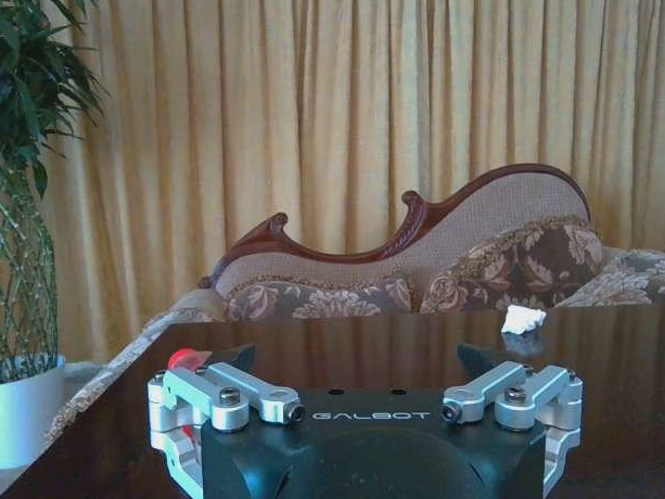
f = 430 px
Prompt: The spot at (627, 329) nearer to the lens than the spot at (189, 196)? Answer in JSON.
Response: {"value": true}

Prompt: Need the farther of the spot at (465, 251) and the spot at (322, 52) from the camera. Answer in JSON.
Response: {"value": "spot at (322, 52)"}

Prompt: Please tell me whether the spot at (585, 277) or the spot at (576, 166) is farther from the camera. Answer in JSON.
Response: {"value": "spot at (576, 166)"}

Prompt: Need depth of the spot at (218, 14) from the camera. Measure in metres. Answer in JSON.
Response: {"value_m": 2.14}

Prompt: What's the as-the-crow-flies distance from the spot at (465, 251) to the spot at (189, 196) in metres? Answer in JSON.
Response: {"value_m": 1.43}

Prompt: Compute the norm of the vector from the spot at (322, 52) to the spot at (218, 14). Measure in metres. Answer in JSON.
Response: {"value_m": 0.55}

